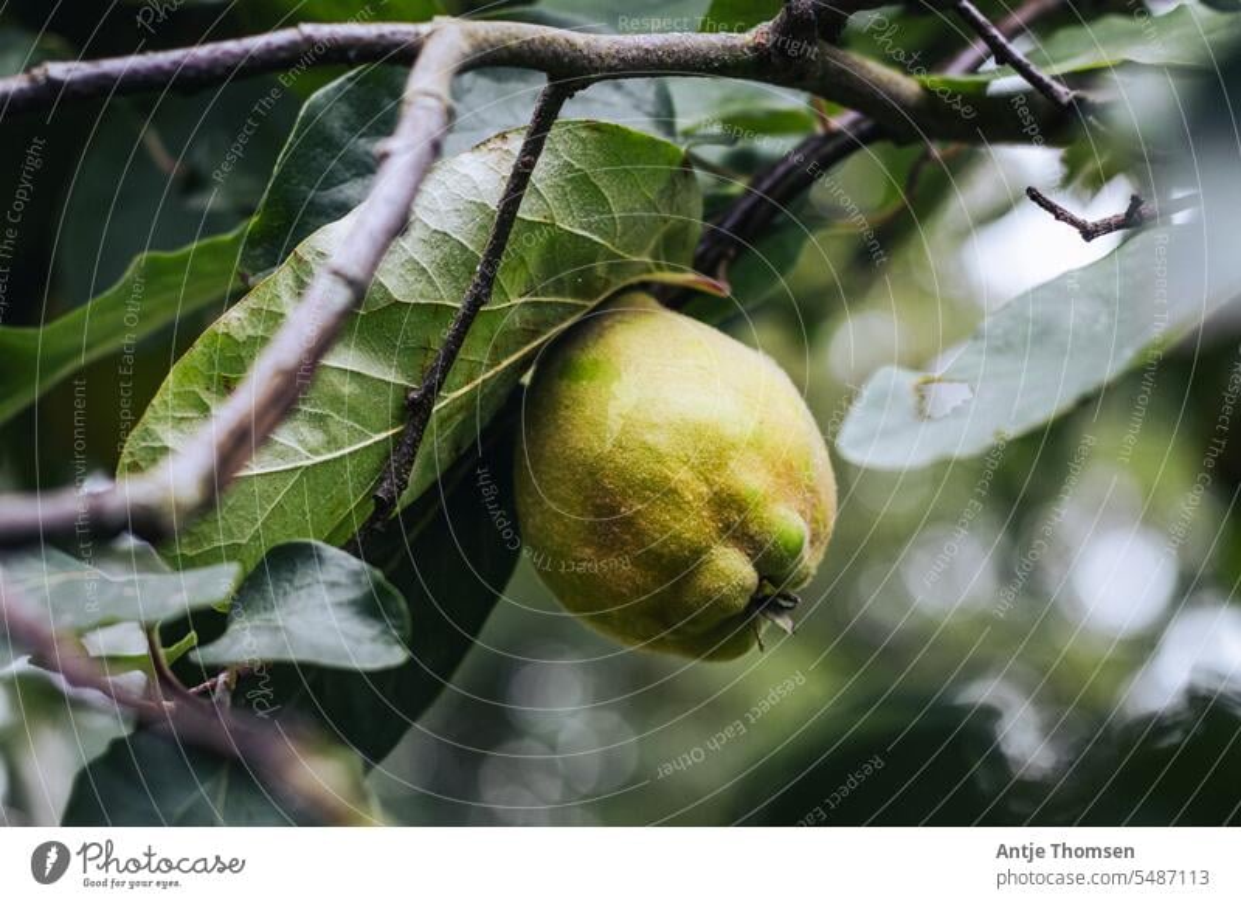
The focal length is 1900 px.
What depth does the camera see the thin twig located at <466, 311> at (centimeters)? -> 38.5cm
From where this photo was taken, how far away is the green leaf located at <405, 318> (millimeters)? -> 383mm
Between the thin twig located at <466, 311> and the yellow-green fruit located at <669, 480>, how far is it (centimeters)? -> 5.4cm
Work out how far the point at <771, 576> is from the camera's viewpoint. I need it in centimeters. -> 39.4cm
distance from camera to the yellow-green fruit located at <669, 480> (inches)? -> 14.8in
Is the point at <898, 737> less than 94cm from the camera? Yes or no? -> yes
